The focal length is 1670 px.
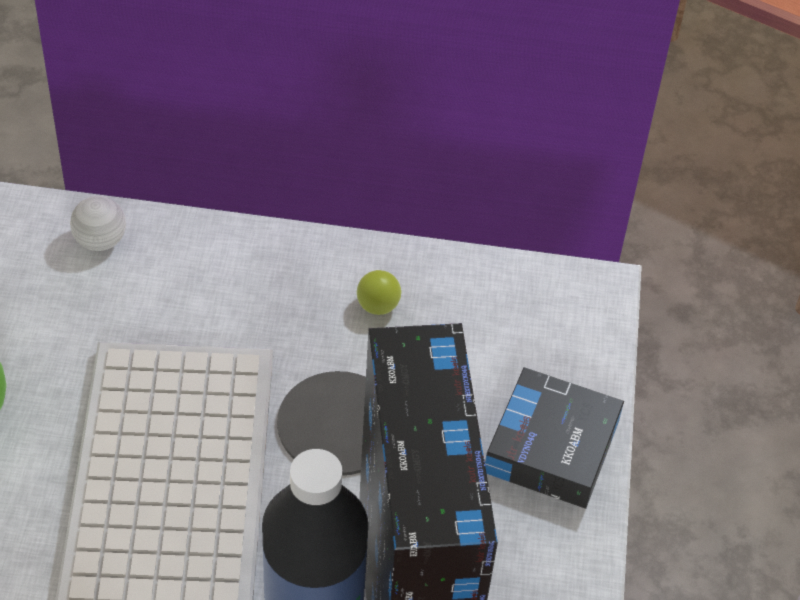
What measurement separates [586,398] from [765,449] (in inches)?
35.93

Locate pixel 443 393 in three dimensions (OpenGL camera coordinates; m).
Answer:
(0.025, -0.054, -0.969)

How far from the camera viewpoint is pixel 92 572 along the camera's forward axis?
1.12 m

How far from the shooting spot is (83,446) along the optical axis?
3.878 ft

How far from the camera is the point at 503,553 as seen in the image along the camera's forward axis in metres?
1.16

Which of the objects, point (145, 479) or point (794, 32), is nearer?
point (145, 479)

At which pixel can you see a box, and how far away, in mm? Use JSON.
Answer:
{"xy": [553, 437], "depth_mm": 1189}

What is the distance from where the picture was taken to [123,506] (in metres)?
1.15

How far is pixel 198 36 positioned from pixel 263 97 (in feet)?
0.29

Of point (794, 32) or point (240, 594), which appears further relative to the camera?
point (794, 32)

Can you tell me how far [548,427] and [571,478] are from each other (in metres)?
0.04

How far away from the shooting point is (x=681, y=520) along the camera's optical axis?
1.99 m

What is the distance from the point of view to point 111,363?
1225mm

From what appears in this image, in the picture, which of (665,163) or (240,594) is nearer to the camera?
(240,594)

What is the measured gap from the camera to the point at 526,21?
144.9cm

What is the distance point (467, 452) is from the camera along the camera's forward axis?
3.098ft

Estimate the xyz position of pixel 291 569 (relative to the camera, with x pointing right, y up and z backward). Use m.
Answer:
(-0.064, -0.160, -0.993)

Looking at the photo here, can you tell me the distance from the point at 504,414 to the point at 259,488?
0.18 m
